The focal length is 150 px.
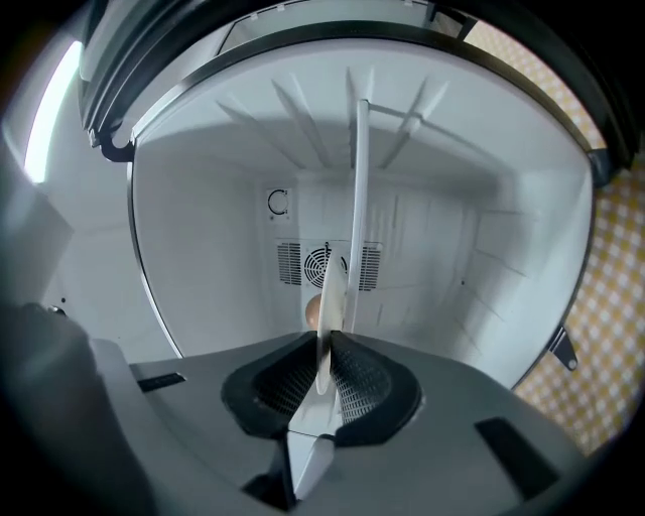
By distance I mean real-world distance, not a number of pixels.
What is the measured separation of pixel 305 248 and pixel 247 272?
0.380 ft

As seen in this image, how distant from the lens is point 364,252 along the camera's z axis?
0.870 feet

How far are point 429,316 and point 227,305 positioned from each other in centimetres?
38.0

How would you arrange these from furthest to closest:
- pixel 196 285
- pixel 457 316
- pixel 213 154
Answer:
pixel 457 316 → pixel 196 285 → pixel 213 154

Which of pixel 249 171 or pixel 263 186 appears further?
pixel 263 186

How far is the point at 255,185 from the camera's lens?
250mm

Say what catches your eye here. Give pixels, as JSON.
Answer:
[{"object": "plate", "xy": [330, 303]}]

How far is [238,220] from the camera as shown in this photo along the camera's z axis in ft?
0.739

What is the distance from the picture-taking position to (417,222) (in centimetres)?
23.3

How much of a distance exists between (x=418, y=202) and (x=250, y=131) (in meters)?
0.254

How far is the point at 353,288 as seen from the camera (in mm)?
117

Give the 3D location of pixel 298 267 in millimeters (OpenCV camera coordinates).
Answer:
(-49, 20, 296)

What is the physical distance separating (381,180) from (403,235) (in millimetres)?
99

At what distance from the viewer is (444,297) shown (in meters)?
0.247

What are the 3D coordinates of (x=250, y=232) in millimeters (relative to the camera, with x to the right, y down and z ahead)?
(-132, -45, 257)

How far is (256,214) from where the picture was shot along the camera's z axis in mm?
265

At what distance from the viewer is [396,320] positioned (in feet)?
0.941

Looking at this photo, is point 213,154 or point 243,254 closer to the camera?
point 213,154
